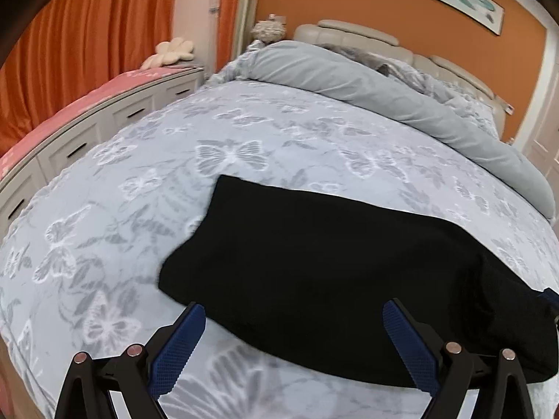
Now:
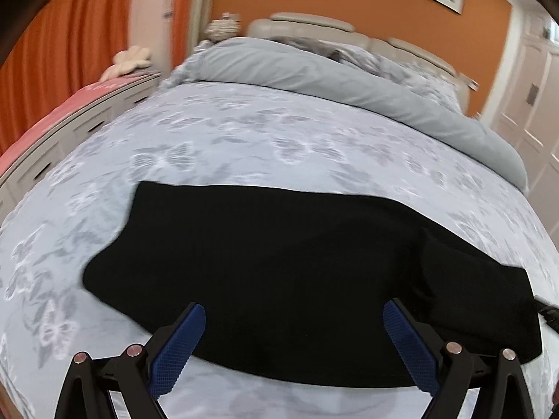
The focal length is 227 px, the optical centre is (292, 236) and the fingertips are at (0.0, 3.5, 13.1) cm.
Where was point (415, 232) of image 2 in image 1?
[476, 257]
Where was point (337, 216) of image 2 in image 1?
[414, 234]
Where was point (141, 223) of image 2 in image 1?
[223, 219]
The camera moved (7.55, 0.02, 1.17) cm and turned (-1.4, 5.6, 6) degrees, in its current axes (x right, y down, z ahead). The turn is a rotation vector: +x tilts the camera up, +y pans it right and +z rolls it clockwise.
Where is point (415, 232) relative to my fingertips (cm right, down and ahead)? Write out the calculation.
Match in image 1: (476, 257)
Lens distortion: too large to triangulate
Depth ~ 26.4 cm
Right of the camera ~ 16.0 cm
Down from the camera ~ -0.5 cm
From the fingertips = (right, down, depth) - fingertips = (16.0, -0.5, 26.4) - (0.0, 3.5, 13.1) = (16.0, -4.0, 13.3) cm
Between the fingers? no
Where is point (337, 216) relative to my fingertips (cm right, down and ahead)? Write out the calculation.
Match in image 1: (414, 234)
Lens distortion: too large to triangulate
Depth ~ 26.4 cm
Right of the camera = (x - centre x) * depth / focal length = (337 - 292) * 26.4 / 227 = 5.2 cm
Down from the camera = (y - centre y) * depth / focal length = (216 - 236) * 26.4 / 227 = -2.3 cm
From the fingertips = (right, down, depth) - fingertips = (5.2, -2.3, 26.4) - (0.0, 3.5, 13.1) = (5.2, -5.8, 13.3) cm
Between the fingers? no
